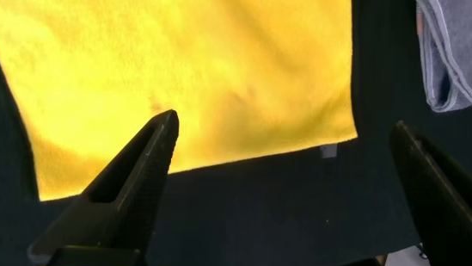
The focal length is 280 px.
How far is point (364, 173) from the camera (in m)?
0.31
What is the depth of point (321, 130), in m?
0.27
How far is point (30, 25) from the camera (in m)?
0.19
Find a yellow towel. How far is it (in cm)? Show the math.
Location: (193, 70)
Edges: (14, 100), (350, 87)
Apparent size = sqrt((350 - 14)**2 + (100 - 87)**2) = 336 px
Actual size ~ 27.8 cm
Depth = focal length * actual size / apparent size = 280 * 27.8 / 336 = 23.2 cm
